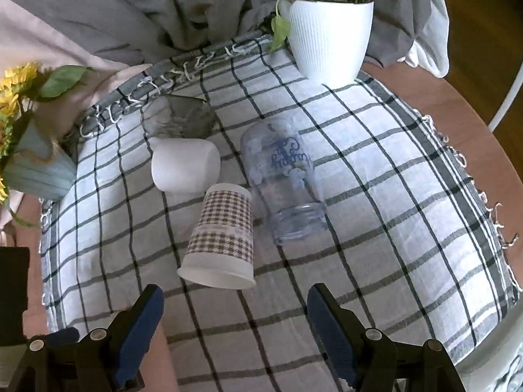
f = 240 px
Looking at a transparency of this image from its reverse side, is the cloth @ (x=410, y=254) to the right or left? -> left
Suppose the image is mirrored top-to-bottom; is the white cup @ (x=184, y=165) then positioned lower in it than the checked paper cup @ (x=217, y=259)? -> yes
